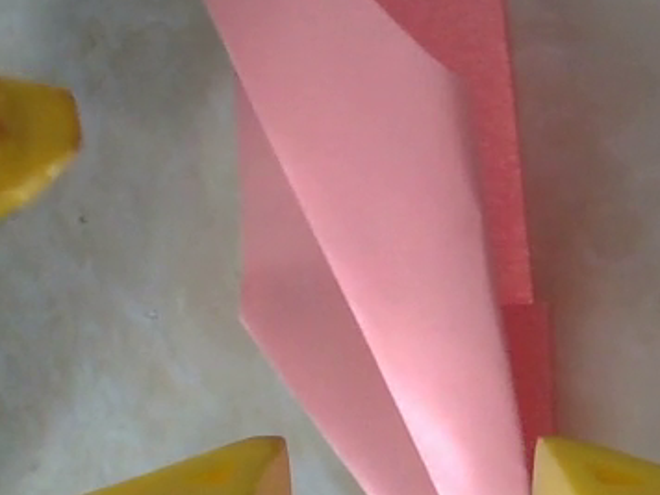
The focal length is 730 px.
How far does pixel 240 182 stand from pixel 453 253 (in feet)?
0.33

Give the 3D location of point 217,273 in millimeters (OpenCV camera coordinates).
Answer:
(-34, 8, 232)

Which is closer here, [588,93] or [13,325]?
[588,93]

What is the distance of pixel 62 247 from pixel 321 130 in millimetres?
178

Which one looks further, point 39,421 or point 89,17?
point 39,421

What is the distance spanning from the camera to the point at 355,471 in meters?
0.19

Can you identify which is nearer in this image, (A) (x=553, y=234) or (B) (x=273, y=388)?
(A) (x=553, y=234)

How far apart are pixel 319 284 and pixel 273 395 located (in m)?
0.04

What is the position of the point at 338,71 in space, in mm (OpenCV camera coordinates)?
(2, -37, 154)

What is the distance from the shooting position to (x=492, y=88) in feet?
0.53

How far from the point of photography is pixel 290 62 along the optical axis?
16.3cm

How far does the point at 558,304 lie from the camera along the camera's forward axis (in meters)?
0.15

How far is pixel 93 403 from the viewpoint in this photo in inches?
11.20

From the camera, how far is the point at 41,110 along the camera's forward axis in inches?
6.90

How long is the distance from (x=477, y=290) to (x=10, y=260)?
10.04 inches

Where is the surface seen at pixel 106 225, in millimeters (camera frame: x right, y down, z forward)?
(-81, -9, 278)

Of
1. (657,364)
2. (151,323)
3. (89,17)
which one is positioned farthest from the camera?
(89,17)

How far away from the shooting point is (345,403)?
0.20 m

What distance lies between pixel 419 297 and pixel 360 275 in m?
0.02

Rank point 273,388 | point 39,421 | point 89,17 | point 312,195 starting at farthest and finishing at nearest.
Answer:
1. point 39,421
2. point 89,17
3. point 273,388
4. point 312,195

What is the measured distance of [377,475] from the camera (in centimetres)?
18.7

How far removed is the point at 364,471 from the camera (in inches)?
7.47

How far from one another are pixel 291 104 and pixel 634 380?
0.306 feet
